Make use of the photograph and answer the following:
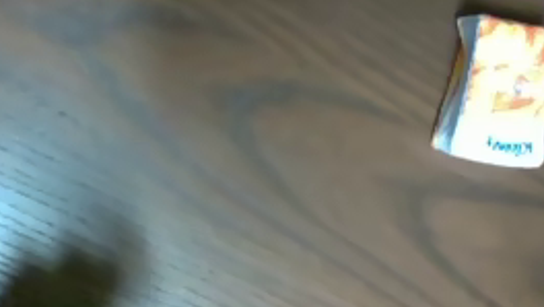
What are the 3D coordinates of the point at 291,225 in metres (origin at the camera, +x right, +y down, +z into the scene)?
(0.010, 0.038, 0.361)

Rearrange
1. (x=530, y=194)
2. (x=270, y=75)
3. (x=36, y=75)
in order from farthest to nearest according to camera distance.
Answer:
1. (x=530, y=194)
2. (x=270, y=75)
3. (x=36, y=75)

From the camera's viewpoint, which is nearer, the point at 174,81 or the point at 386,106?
the point at 174,81

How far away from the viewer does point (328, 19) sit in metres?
0.354

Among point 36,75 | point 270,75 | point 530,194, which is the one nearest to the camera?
point 36,75

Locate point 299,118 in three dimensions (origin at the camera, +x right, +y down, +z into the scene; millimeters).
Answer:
(14, -19, 356)

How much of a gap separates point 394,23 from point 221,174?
0.404ft

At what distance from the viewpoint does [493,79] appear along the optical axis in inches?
13.57

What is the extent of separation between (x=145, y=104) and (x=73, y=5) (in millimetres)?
60

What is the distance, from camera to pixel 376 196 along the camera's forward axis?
0.371 meters

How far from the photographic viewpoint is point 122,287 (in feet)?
1.123

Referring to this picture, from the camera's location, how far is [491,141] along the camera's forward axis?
1.148 feet

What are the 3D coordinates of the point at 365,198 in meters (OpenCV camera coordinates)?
(0.050, 0.024, 0.370)

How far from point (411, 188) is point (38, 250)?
0.201 m

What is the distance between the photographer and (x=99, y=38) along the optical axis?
32.7cm

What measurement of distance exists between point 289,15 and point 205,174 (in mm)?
94

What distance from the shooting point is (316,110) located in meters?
0.358

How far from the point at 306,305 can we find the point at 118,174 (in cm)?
12.4

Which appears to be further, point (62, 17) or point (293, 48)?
point (293, 48)

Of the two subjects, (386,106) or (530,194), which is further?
(530,194)

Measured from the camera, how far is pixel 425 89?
372 millimetres

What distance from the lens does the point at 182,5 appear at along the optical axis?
1.099 feet

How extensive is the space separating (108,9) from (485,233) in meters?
0.242
